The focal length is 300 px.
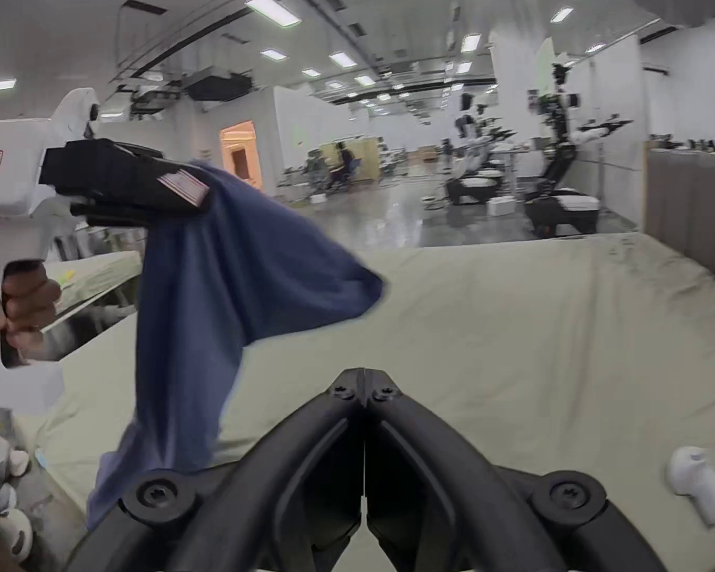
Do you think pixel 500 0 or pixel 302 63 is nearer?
pixel 500 0

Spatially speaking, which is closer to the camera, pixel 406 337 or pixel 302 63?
pixel 406 337

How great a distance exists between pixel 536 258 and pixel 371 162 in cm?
704.6

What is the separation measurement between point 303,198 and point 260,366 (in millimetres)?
6477

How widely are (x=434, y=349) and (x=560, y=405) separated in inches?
10.28

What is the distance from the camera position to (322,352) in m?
0.612

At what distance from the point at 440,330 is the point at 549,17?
9479 mm

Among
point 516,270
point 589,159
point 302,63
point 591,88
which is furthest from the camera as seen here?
point 302,63

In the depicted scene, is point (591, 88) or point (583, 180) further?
point (583, 180)

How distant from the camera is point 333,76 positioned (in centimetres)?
715.6

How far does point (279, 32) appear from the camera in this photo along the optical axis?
5734mm

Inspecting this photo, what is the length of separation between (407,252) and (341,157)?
648.1cm

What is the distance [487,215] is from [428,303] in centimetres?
295.7

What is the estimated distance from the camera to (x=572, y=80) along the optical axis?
2.457 m

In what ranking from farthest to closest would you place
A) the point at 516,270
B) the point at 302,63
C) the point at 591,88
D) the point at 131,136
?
the point at 302,63
the point at 131,136
the point at 591,88
the point at 516,270

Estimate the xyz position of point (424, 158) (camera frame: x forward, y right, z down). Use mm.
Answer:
(7076, 1722, -3251)

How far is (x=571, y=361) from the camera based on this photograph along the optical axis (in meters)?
0.433

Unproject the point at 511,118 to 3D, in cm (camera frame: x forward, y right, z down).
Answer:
(475.2, 308.0, -324.9)

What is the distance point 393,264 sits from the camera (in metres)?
1.019

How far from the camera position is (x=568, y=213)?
6.619ft

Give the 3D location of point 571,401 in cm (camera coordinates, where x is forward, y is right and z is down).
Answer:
(36.3, 32.3, 18.8)

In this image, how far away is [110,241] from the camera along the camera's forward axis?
2.988 metres

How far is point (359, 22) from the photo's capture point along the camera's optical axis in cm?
594.2
